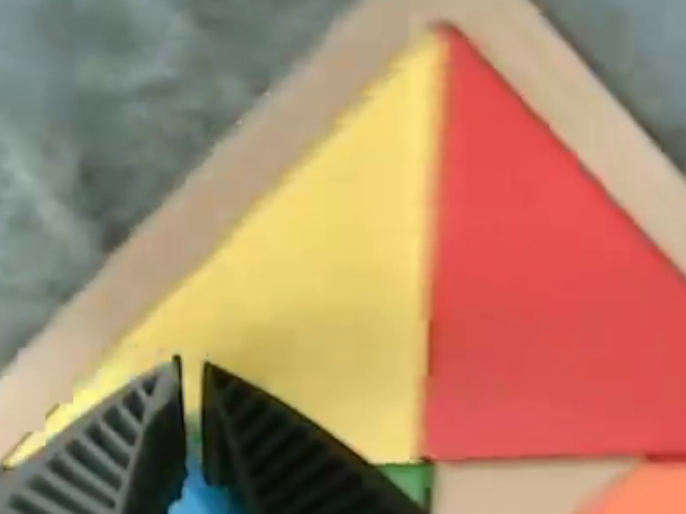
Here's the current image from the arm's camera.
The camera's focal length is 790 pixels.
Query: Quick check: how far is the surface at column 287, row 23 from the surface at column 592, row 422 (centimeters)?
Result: 7.6 cm
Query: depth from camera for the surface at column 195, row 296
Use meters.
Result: 0.117 m
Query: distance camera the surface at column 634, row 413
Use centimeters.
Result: 12.9 cm
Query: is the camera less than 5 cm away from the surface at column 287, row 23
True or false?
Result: false
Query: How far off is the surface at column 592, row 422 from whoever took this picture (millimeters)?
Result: 128 mm
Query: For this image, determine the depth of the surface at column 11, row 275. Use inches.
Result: 4.7 in
